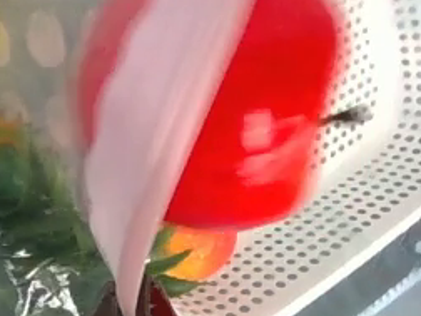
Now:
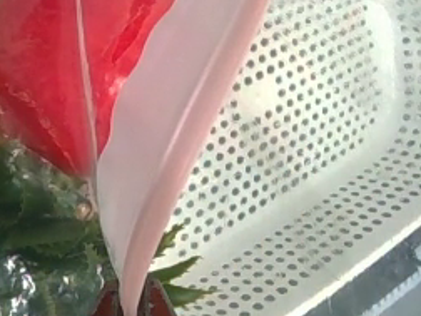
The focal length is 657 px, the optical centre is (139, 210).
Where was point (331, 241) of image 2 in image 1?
[330, 236]
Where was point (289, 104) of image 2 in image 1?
hidden
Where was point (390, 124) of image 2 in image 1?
[389, 119]
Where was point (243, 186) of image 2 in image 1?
hidden
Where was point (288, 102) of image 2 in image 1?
hidden
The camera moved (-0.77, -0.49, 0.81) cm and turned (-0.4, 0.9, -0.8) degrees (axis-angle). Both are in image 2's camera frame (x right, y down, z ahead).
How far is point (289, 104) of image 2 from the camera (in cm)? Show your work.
Match in image 1: hidden, so can't triangulate
Depth by eye: about 51.3 cm
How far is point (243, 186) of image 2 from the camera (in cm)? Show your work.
Match in image 1: hidden, so can't triangulate
Depth by eye: about 50.6 cm
